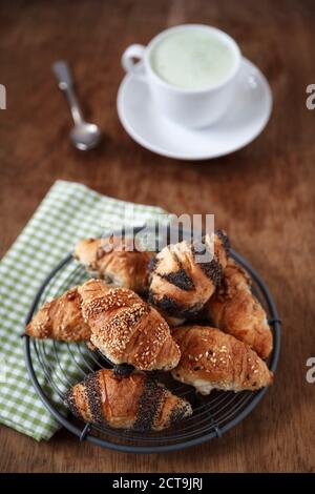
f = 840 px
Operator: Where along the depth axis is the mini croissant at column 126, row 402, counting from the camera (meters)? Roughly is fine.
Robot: Approx. 0.62 m.
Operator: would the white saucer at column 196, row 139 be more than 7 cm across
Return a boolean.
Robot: True
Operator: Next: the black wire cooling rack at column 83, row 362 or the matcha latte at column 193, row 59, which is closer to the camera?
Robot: The black wire cooling rack.
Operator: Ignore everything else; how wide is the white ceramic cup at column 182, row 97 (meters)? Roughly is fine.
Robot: Approx. 0.12 m.
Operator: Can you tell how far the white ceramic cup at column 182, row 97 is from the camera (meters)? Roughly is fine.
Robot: Approx. 0.79 m.
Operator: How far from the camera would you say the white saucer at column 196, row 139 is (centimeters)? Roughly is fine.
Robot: Approx. 83 cm.
